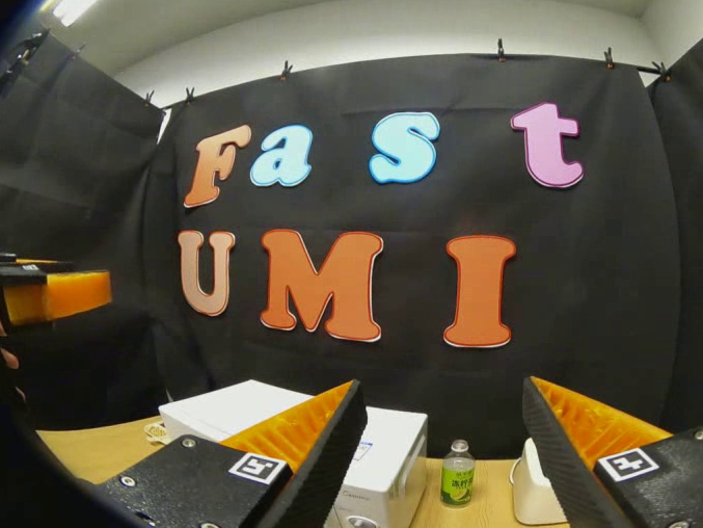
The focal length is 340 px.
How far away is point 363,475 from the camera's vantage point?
354 millimetres

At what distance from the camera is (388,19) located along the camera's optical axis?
4.157 feet

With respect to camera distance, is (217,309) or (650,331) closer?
(650,331)

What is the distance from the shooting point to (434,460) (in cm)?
69.2

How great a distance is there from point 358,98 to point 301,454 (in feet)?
3.378

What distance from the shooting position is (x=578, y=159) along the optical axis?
67.9 centimetres

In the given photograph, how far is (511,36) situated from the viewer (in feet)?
3.537

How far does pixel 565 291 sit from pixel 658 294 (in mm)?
270

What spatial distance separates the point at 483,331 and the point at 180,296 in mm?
1025

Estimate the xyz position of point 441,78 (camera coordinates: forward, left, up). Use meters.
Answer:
(0.832, -0.239, 0.633)

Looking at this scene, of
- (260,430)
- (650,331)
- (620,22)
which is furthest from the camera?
(620,22)

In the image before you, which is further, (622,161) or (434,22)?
(434,22)

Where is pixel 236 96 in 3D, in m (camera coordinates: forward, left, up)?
(1.092, 0.498, 0.700)

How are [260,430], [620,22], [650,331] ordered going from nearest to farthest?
[260,430], [650,331], [620,22]

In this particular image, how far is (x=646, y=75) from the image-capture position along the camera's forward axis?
642 mm

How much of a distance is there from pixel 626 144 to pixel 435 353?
840mm

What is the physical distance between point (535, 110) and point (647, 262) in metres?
0.570

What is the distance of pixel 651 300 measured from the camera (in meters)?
0.566

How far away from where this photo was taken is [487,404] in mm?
695

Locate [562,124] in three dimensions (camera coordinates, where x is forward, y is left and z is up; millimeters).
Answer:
(697, -555, 436)

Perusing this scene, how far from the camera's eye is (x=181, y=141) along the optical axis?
1.176m

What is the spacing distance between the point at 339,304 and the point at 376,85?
0.738 metres

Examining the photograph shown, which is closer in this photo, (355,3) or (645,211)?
(645,211)
